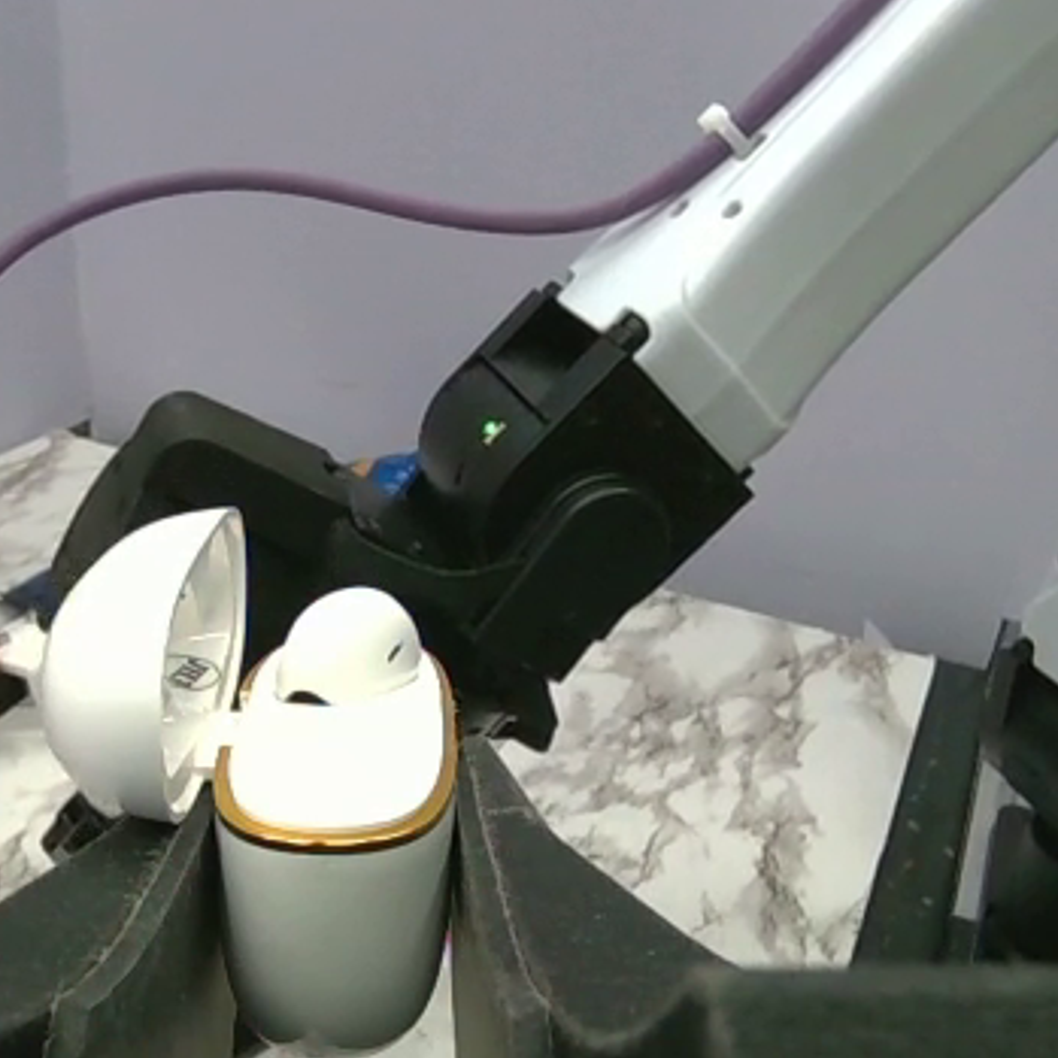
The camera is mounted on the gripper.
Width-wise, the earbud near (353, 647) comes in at 1.5 centimetres.
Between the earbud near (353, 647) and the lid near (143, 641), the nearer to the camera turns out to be the lid.
